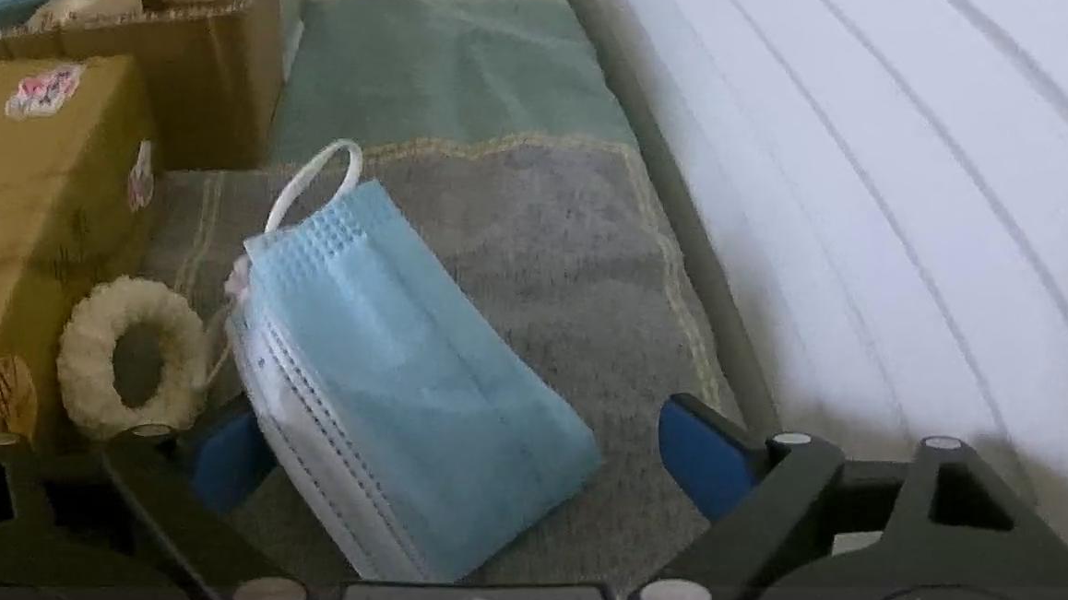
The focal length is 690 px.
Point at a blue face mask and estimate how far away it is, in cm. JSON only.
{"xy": [413, 432], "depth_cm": 13.1}
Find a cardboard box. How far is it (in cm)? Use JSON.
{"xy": [213, 65], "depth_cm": 19.4}
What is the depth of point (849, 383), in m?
0.151
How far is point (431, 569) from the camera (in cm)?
12.7
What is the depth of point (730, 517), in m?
0.071
